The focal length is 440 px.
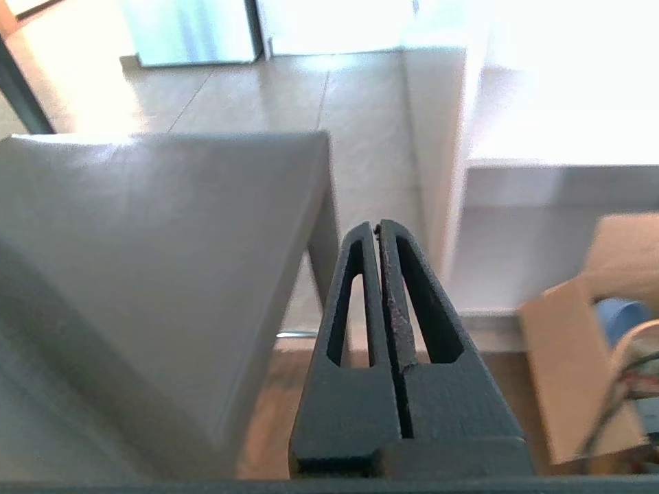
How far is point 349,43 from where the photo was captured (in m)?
2.272

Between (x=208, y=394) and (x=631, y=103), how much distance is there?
2.523ft

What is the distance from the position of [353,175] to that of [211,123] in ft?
2.386

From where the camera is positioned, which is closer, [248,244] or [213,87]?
[248,244]

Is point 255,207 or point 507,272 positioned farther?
point 507,272

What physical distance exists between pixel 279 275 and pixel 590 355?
21.50 inches

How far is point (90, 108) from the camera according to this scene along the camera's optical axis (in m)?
2.026

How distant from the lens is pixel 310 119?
178.0 cm

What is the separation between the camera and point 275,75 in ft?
7.006

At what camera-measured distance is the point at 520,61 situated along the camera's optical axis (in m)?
0.820

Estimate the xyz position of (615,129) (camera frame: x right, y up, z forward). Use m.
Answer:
(0.427, 0.176, 0.637)

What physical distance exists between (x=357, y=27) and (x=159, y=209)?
2.131 m

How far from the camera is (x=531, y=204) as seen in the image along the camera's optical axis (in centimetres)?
102.8

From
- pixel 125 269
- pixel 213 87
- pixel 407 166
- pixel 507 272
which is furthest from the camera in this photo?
pixel 213 87

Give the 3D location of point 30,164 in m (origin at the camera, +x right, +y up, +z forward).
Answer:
(-0.321, 0.089, 0.479)

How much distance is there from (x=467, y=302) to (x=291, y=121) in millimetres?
1178

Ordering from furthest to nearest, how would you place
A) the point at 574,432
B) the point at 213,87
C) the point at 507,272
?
1. the point at 213,87
2. the point at 507,272
3. the point at 574,432

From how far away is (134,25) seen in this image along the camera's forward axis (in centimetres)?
221.8

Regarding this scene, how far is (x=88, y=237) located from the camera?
375 mm

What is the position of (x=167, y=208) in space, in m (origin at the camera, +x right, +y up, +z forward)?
(-0.144, 0.034, 0.398)

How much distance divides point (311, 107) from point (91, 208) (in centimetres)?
155.4

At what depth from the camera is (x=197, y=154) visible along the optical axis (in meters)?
0.463
